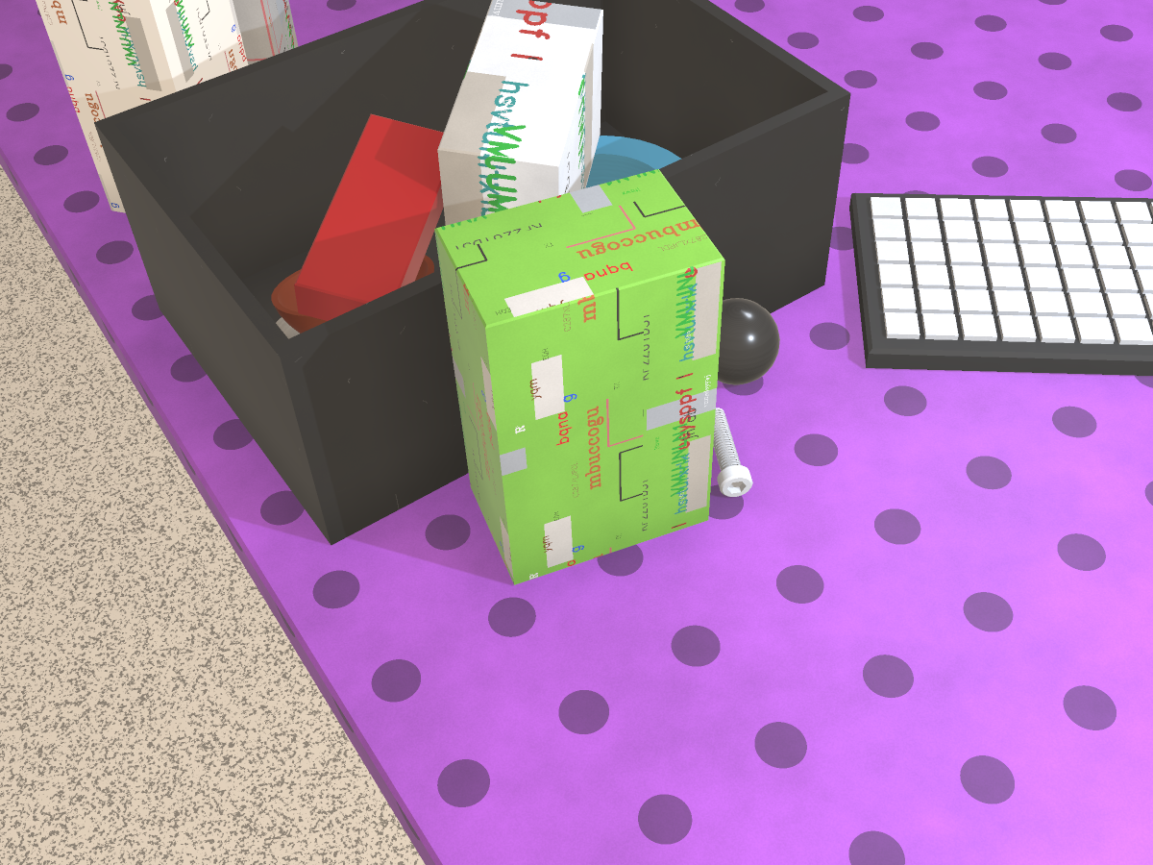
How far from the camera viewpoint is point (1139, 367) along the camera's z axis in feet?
2.173

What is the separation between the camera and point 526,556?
58.2 centimetres

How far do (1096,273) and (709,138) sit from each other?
8.56 inches

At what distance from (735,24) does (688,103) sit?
0.069m

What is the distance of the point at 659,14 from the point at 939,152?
0.643 ft

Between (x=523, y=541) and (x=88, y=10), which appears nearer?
(x=523, y=541)

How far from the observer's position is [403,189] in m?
0.618

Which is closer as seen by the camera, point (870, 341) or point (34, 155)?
point (870, 341)

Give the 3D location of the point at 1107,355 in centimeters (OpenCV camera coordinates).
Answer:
(26.2, -3.8, 66.0)

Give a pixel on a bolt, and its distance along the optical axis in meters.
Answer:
(728, 460), 0.624 meters

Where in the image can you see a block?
(375, 220)

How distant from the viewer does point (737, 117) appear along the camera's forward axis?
2.322ft

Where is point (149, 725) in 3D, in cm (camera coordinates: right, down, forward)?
(-43.3, 29.7, 135.8)

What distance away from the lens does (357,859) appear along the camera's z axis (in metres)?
1.253

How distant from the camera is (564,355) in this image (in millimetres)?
504

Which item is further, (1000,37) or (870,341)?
(1000,37)

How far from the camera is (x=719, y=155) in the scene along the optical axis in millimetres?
605

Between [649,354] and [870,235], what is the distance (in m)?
0.257

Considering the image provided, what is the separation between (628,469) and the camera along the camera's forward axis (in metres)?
0.566
